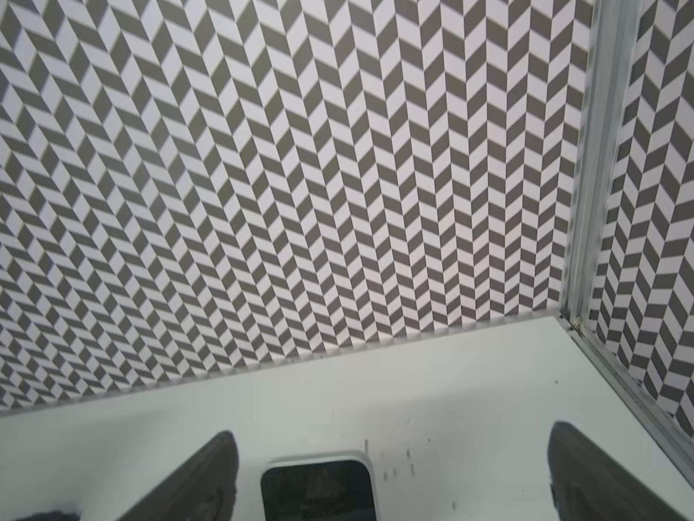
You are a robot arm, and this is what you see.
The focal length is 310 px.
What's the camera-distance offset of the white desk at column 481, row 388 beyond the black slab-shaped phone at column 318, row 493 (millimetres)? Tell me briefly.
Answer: About 204 mm further away.
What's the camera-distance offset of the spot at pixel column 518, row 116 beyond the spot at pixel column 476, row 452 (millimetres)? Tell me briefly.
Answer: About 60 mm further away.
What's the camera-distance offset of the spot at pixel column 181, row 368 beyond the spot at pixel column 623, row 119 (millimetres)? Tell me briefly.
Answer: About 245 mm further away.
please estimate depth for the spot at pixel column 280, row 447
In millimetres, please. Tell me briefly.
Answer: Around 387 mm.
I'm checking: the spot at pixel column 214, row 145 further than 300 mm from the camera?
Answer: Yes
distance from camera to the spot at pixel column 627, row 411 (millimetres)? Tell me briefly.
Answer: Roughly 303 mm.
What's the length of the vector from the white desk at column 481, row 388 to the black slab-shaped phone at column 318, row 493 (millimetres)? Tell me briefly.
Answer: Roughly 285 mm.
